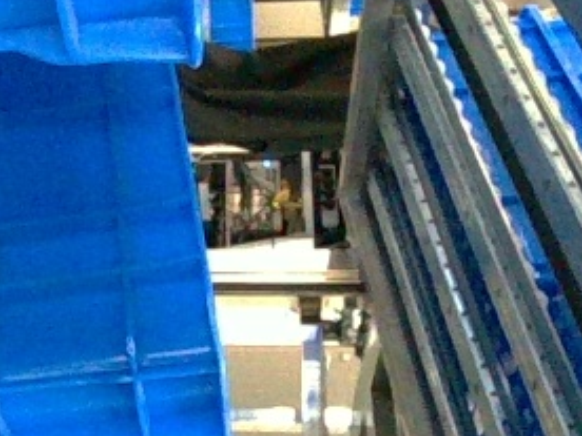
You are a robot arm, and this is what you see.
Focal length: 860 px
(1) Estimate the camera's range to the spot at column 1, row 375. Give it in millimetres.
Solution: about 279 mm
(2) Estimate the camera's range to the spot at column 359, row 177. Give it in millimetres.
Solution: about 1086 mm
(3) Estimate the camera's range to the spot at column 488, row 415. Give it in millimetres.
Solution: about 954 mm
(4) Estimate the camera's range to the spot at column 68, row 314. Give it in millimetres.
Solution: about 314 mm
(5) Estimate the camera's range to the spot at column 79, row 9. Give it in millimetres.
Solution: about 170 mm
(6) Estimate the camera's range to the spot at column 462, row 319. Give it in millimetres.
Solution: about 998 mm
